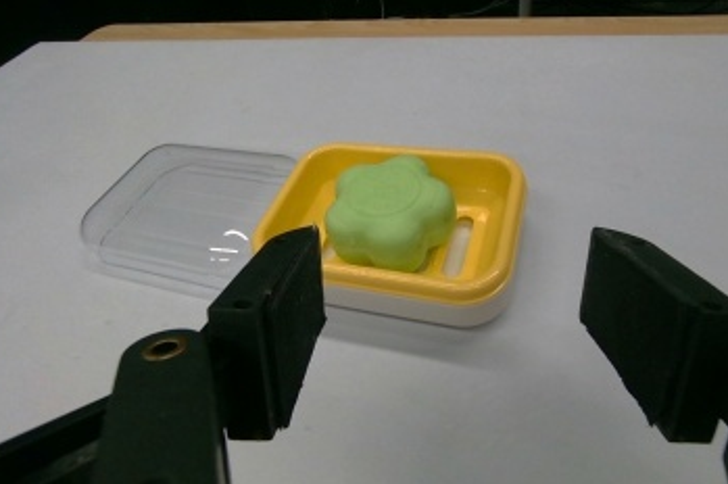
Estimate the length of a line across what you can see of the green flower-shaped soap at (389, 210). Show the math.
Real size ≈ 6.0 cm
Edge pixels: (334, 202), (456, 221)
Apparent size = √((456 - 334)² + (221 - 202)²) = 123 px
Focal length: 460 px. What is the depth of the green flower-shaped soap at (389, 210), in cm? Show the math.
Distance = focal length × real size / apparent size = 460 × 6.0 / 123 = 22.4 cm
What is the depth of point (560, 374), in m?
0.199
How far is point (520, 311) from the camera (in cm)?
22.1
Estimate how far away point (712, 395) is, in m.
0.070
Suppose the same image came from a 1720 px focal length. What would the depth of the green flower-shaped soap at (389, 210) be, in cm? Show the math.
Distance = focal length × real size / apparent size = 1720 × 6.0 / 123 = 83.9 cm
